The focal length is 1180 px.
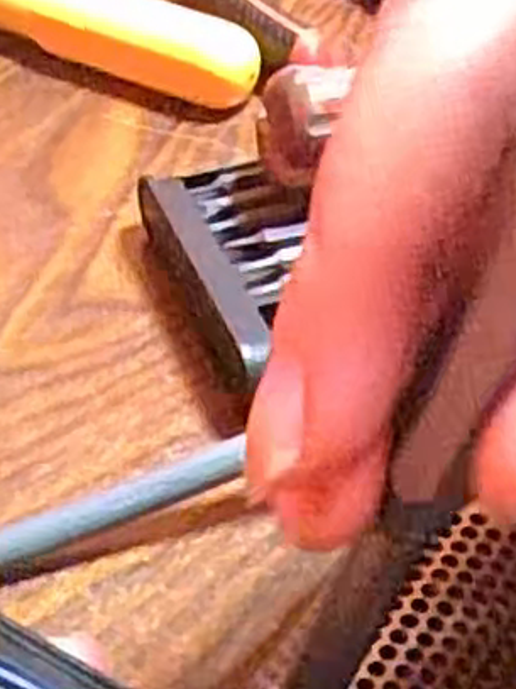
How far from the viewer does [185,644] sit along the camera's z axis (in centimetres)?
18.9

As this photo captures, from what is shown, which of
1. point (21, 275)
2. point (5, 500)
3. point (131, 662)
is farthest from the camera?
point (21, 275)

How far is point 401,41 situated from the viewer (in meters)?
0.104

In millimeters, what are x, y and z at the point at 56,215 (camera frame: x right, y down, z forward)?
(-45, -29, 263)

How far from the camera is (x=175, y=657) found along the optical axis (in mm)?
187

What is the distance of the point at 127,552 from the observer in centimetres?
20.0

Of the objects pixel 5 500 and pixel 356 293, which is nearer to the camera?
pixel 356 293

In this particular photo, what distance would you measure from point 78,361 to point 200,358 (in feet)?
0.079

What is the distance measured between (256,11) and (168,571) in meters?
0.156

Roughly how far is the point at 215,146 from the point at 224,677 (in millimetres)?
143

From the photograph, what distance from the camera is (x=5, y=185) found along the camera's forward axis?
27.0 centimetres

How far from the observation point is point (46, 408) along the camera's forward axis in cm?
22.3

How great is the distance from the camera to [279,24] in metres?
0.293

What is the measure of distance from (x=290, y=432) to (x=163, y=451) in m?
0.120

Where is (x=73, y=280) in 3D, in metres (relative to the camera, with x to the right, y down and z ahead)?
(-0.039, -0.014, 0.250)

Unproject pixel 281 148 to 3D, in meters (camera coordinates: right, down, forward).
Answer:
(0.005, -0.039, 0.232)

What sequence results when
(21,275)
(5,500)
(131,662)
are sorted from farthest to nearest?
(21,275), (5,500), (131,662)

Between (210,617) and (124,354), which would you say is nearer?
(210,617)

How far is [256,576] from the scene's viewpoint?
0.651 feet

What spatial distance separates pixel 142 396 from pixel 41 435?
21mm

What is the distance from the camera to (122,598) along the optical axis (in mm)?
195

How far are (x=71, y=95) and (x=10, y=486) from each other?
0.398ft

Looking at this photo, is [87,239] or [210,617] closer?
[210,617]
